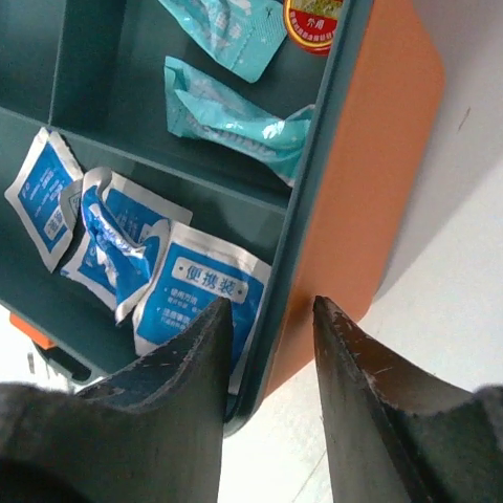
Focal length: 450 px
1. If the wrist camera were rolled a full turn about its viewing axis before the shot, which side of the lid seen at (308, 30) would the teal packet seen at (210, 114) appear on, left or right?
Left.
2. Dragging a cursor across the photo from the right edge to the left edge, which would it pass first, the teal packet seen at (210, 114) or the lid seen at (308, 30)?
The lid.
